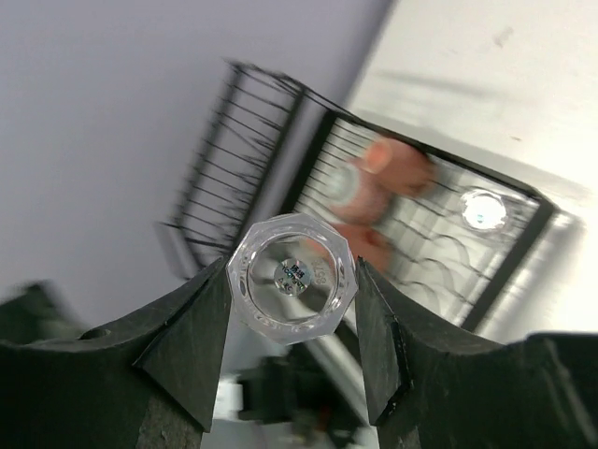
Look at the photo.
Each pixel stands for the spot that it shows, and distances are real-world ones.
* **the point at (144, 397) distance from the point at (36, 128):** 58.9 cm
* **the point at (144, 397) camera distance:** 6.9 cm
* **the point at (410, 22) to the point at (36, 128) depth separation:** 11.6 cm
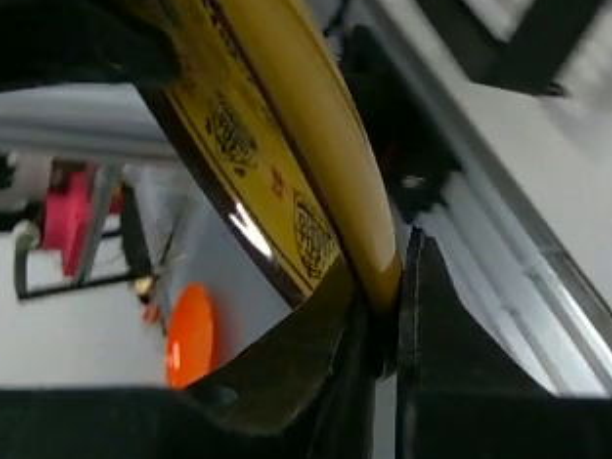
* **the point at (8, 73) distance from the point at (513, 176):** 35.5 cm
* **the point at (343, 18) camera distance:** 71.1 cm
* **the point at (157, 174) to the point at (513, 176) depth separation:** 71.6 cm
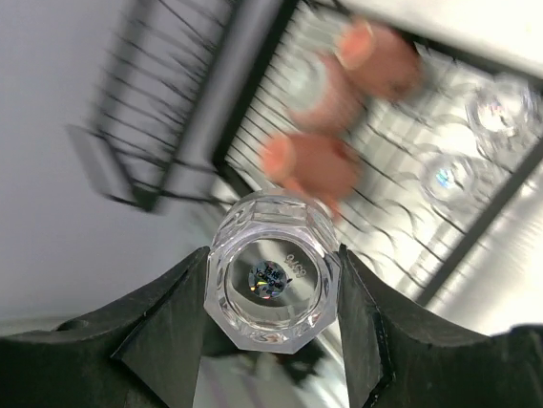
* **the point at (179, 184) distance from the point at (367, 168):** 37.1 cm
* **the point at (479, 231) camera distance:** 32.1 cm
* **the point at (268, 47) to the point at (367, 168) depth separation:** 8.7 cm
